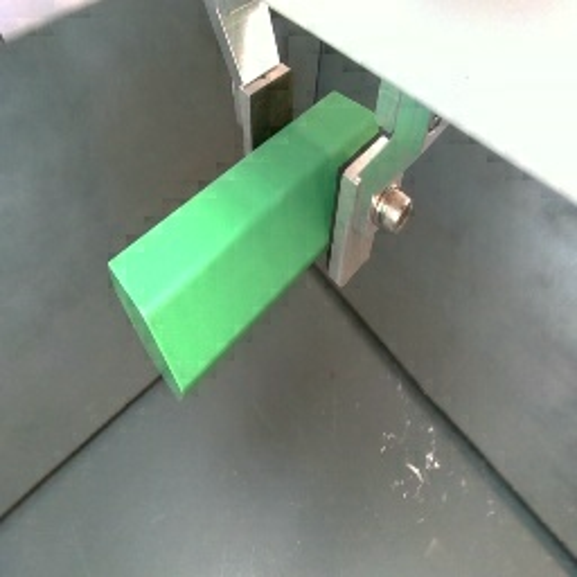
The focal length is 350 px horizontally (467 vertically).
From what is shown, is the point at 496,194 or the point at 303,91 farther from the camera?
the point at 303,91

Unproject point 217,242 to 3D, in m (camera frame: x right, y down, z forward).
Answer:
(-0.020, -0.011, 0.109)

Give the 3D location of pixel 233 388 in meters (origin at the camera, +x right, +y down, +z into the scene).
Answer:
(-0.040, 0.061, 0.294)

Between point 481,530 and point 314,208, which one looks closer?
point 314,208

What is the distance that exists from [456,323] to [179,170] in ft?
0.77

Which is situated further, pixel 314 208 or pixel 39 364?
pixel 39 364

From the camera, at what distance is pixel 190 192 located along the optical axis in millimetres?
292

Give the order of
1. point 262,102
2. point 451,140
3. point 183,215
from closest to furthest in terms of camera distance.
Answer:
point 183,215 → point 262,102 → point 451,140

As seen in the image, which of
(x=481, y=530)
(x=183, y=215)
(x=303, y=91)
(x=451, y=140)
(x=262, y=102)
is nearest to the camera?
(x=183, y=215)

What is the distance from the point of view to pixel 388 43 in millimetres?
72

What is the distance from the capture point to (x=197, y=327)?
0.356 feet

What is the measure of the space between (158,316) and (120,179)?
201 millimetres

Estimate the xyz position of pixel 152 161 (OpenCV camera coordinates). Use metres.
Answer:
(-0.102, -0.077, 0.276)

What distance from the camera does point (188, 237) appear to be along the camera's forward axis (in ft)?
0.36

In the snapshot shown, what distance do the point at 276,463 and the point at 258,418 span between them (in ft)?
0.10

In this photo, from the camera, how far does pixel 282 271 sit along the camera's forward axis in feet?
0.42

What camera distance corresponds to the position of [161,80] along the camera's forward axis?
27.5cm

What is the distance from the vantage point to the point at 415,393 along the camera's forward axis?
11.34 inches

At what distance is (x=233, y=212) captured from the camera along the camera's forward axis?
0.381ft

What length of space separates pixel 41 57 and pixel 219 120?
0.13 metres

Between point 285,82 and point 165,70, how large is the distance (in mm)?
174

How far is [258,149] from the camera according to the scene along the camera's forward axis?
0.436ft

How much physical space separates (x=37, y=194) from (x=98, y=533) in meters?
0.18
